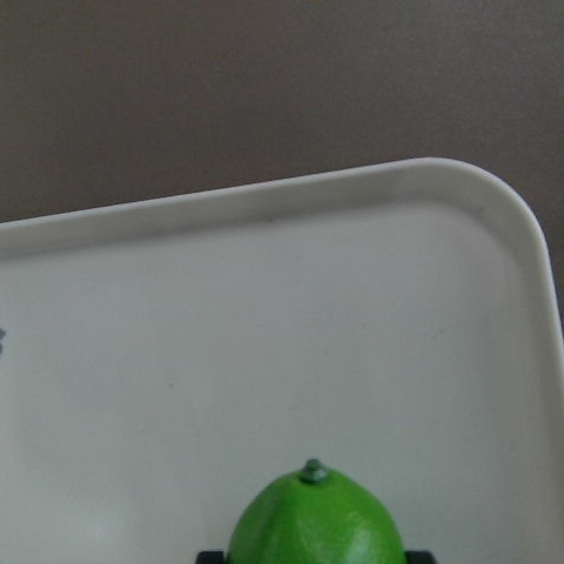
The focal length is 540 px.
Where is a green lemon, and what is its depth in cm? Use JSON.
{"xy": [314, 517], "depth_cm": 13.1}
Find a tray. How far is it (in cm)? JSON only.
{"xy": [357, 317], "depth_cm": 18.0}
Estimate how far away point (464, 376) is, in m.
0.170
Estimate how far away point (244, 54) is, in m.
0.204
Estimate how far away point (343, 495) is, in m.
0.137
